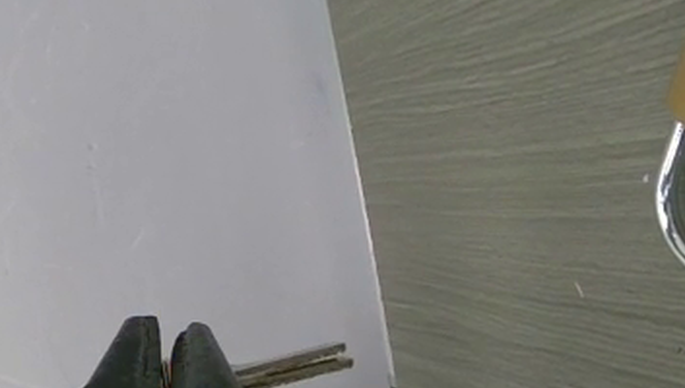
Q: What depth would a depth sensor at the camera report for point <68, 41>?
A: 60.8 cm
Q: What depth would a depth sensor at the camera report for point <340, 255>?
A: 69.1 cm
Q: What depth would a depth sensor at the camera report for point <495, 262>?
A: 44.9 cm
Q: What depth would a depth sensor at the camera report for point <130, 121>?
A: 62.7 cm
Q: What depth would a depth sensor at the camera report for point <443, 163>?
A: 47.7 cm
Q: What depth would a depth sensor at the camera report for point <187, 208>?
A: 64.3 cm
Q: what's the real distance point <495, 262> to point <443, 163>
A: 6.3 cm
Q: distance from point <187, 208> to point <561, 381>?
A: 32.8 cm
